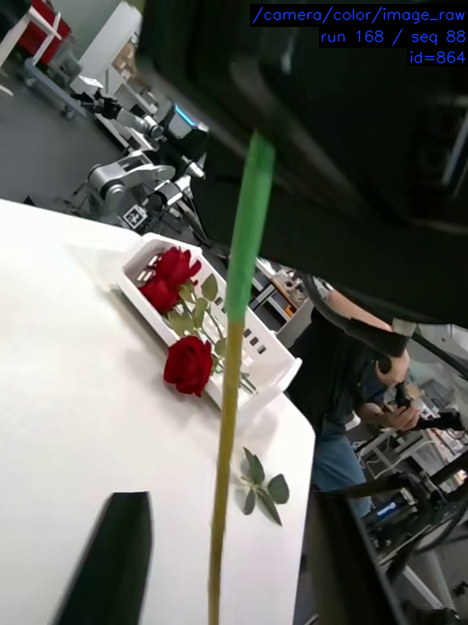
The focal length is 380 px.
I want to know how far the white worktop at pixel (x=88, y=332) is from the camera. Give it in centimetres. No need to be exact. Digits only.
55
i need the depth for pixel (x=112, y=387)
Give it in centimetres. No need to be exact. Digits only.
50
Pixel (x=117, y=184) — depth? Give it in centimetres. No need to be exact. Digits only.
200
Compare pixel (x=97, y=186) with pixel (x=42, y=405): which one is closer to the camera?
pixel (x=42, y=405)
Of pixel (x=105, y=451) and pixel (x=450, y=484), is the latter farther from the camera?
yes
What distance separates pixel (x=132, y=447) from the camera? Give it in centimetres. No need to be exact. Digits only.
44
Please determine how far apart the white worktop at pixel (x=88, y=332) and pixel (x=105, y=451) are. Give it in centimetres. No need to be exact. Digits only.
19
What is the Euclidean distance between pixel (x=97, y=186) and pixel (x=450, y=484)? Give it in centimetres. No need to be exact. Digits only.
196
